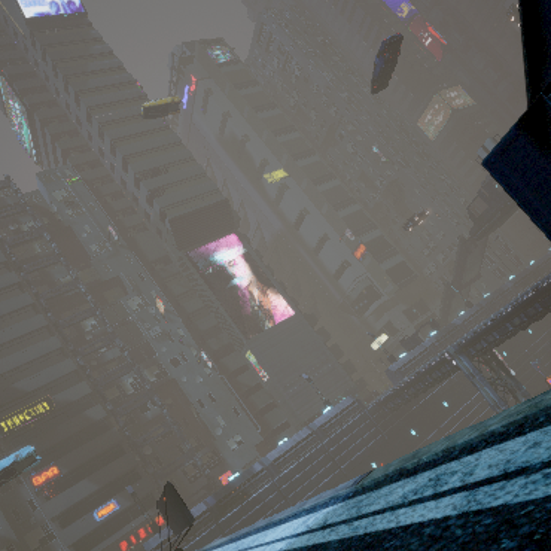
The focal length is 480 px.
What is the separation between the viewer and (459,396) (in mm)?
50227

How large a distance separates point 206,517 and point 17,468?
48.2ft

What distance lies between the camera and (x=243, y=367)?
60781mm

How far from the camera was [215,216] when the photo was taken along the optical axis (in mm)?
66280

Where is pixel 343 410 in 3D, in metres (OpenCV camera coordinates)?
(6.77, 13.63, 45.76)

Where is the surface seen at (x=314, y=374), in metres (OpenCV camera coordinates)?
(5.04, 12.88, 59.14)

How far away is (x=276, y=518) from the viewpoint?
5.90m

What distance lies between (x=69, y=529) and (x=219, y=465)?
1610cm

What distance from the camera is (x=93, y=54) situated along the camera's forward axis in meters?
74.9

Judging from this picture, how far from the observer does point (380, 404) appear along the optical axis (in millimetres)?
45888

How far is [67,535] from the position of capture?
40.9 metres

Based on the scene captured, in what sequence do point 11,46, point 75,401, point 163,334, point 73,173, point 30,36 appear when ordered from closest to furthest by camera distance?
point 75,401 → point 163,334 → point 73,173 → point 30,36 → point 11,46

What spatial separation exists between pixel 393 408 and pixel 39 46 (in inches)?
2677

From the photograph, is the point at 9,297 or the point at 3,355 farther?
the point at 9,297

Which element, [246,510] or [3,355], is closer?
[246,510]

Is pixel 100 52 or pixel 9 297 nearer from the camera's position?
pixel 9 297

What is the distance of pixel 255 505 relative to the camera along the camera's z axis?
124ft

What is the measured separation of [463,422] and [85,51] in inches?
2791

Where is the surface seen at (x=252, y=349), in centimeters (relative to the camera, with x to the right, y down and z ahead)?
(-284, 952, 5872)

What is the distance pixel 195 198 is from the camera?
216 ft

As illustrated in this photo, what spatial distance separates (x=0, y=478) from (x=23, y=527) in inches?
634

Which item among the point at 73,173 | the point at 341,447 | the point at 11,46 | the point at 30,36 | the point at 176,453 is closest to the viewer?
the point at 341,447

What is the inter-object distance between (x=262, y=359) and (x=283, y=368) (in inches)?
112
